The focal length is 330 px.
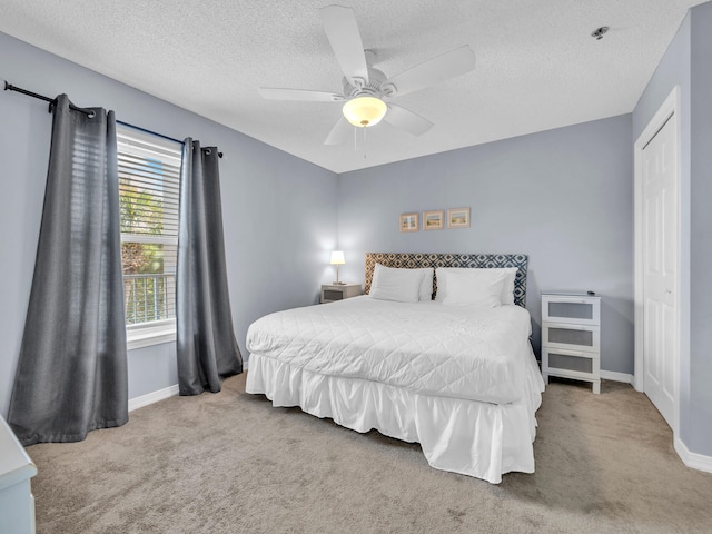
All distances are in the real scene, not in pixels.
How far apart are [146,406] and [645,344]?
162 inches

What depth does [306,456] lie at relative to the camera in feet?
6.40

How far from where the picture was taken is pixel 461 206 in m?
3.98

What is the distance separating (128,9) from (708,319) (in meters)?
3.53

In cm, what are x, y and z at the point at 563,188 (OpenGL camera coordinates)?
(210, 79, -339)

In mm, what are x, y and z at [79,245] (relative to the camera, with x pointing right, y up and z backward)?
(-1844, 145, -2229)

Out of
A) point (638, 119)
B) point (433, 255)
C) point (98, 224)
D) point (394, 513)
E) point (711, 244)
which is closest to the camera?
point (394, 513)

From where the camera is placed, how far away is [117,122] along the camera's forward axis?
249 centimetres

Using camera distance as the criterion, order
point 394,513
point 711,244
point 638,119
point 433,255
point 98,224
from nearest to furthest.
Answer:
1. point 394,513
2. point 711,244
3. point 98,224
4. point 638,119
5. point 433,255

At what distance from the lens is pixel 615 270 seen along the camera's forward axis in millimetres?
3150

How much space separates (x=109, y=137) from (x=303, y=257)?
238 centimetres

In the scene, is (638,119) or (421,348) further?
(638,119)

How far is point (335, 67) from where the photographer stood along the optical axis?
2.31 meters

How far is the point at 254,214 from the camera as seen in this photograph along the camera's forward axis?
3631 millimetres

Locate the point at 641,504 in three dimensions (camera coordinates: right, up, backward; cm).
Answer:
(132, -110, -155)

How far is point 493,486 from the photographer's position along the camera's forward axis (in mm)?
1680

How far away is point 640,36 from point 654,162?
1.01 metres

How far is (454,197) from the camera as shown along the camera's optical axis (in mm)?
4012

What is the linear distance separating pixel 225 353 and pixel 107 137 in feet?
6.65

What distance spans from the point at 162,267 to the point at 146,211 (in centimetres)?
49

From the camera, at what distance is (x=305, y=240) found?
4379 mm

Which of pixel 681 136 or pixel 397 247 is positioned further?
pixel 397 247

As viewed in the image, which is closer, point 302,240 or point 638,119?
point 638,119
